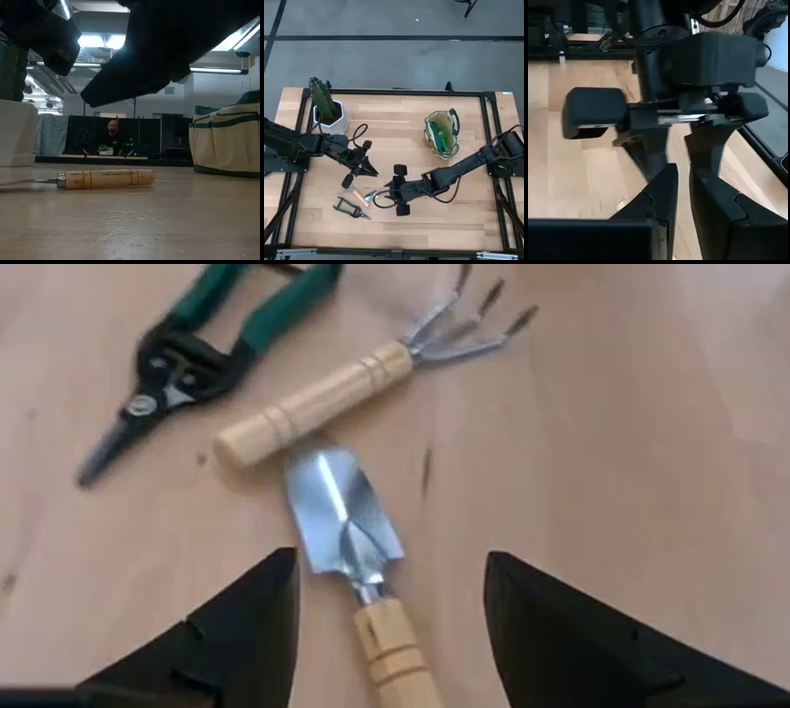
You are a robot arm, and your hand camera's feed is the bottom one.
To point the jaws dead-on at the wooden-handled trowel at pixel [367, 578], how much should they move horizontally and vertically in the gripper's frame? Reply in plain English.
For a straight-on approach to the wooden-handled trowel at pixel [367, 578], shift the end effector 0.3 centimeters left and 4.0 centimeters down.

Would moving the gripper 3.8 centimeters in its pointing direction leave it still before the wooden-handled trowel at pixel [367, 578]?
yep

